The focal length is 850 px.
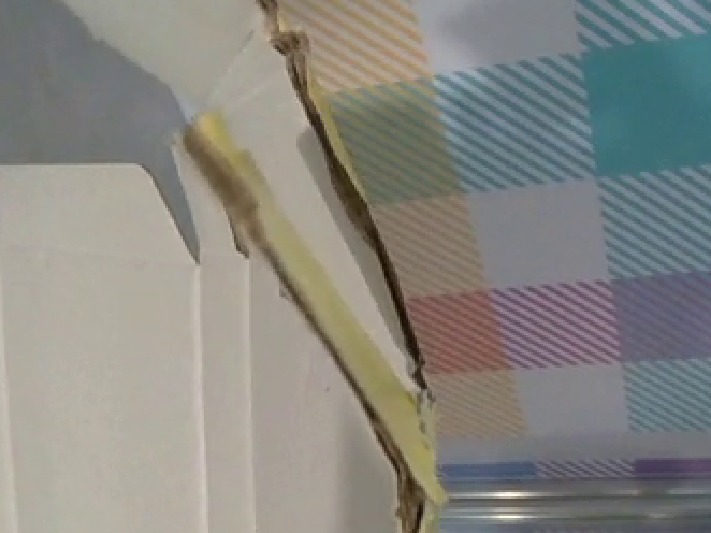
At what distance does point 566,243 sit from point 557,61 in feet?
0.448

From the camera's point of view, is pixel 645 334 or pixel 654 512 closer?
pixel 645 334

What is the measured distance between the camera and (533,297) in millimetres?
613

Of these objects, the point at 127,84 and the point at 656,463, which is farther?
the point at 656,463

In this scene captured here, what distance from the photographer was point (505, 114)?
51.8cm

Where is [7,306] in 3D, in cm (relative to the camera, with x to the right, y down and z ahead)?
(-15.3, 1.8, 38.3)

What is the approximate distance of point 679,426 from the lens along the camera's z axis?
0.676m

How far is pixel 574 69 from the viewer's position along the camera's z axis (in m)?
0.489

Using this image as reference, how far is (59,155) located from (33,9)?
0.071m

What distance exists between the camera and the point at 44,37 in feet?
1.461

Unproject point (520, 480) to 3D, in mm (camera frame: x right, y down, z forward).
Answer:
(153, 198, 760)

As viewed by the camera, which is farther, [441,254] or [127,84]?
[441,254]

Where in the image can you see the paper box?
[93, 450]

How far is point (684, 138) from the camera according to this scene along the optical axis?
0.503 m

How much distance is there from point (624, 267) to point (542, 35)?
18.1cm

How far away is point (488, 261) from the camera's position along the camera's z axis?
0.597 m

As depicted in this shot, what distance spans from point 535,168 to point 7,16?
0.308 m

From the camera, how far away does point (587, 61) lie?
48.5 centimetres
